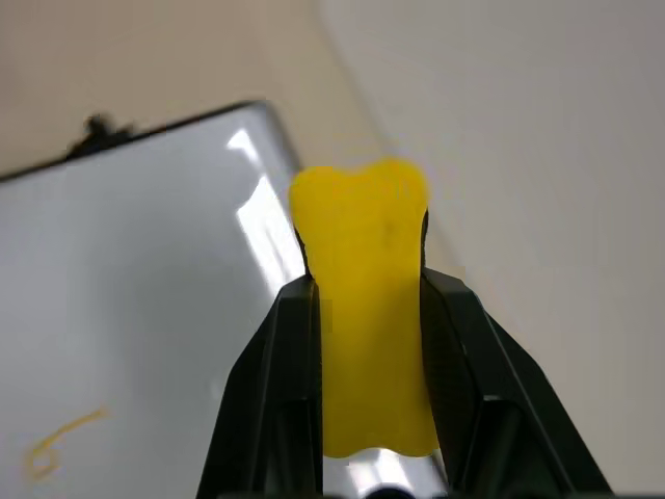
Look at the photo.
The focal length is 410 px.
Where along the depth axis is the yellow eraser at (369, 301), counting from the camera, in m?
0.09 meters.
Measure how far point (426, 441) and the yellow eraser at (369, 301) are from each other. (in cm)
3 centimeters.
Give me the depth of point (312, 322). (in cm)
8 centimeters.
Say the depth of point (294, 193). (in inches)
4 inches.
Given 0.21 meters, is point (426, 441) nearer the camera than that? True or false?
True.
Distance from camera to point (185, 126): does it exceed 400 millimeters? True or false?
False.
